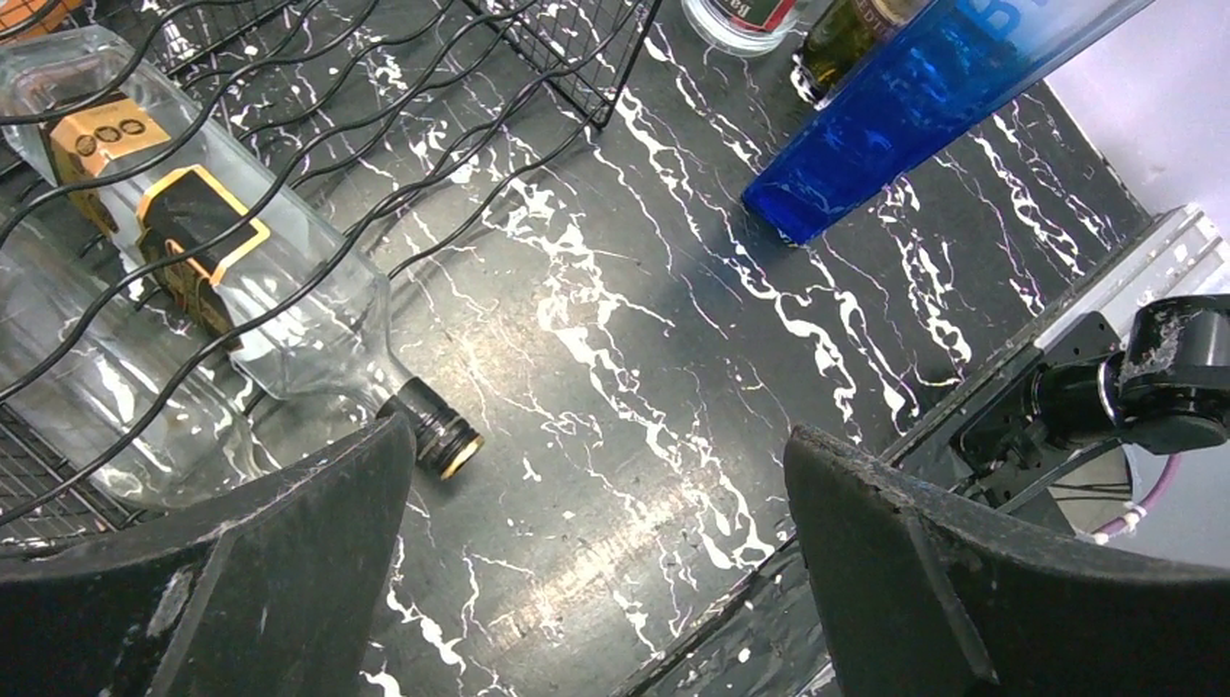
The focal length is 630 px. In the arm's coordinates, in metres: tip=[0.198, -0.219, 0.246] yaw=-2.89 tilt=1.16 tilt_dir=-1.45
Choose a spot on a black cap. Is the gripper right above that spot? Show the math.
Black cap: pixel (450, 442)
Spot straight below the gripper: (486, 483)
Offset right in the image ≈ -0.025 m
Offset up in the image ≈ 0.016 m
Image right, in the arm's axes = (cos(yaw), sin(yaw)) = (cos(-2.89), sin(-2.89)) = (-0.969, -0.249)
Image up, in the arm's axes = (-sin(yaw), cos(yaw)) = (0.249, -0.969)
Move = offset right × image right + offset up × image up = -0.025 × (-0.969, -0.249) + 0.016 × (0.249, -0.969) = (0.028, -0.009) m
Target = tip + move = (0.198, -0.219) + (0.028, -0.009) = (0.226, -0.228) m
Distance to move = √(0.028² + (-0.009)²) = 0.029 m
Lined up (within 0.02 m)? 0.029 ≥ 0.02, so no
